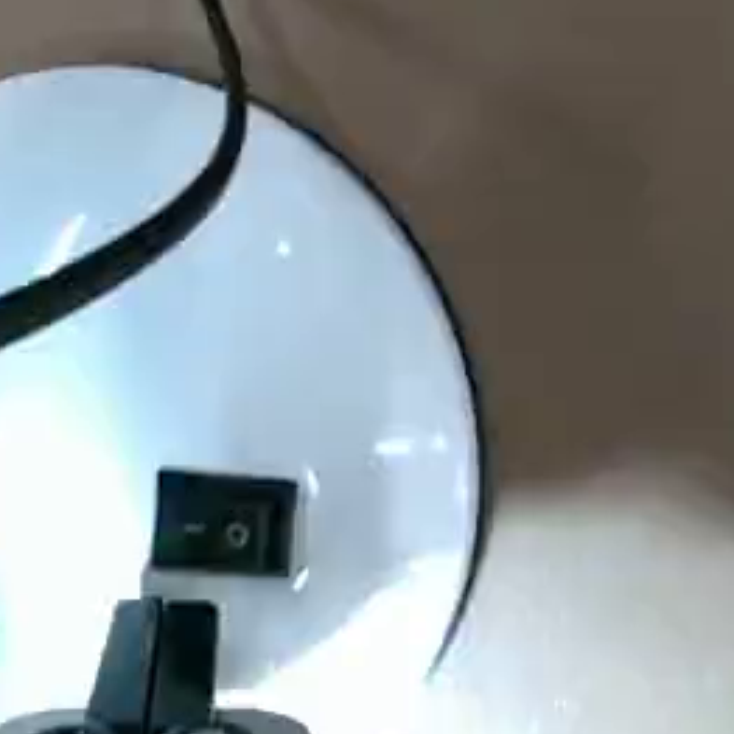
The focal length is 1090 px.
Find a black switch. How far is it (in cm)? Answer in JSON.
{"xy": [231, 530], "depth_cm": 18.0}
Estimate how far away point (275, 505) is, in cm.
17.8
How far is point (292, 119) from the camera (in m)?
0.191
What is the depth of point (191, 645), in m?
0.136
